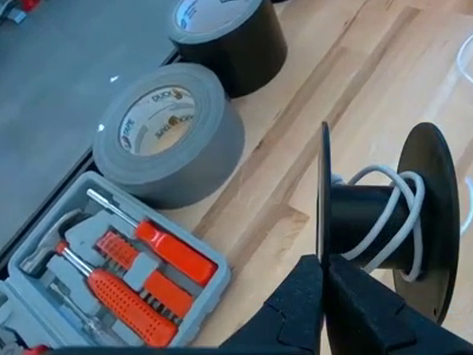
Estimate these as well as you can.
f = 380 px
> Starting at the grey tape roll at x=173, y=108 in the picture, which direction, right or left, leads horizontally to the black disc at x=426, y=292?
right
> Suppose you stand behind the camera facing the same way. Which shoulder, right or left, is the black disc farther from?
left
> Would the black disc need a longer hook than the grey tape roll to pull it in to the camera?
no
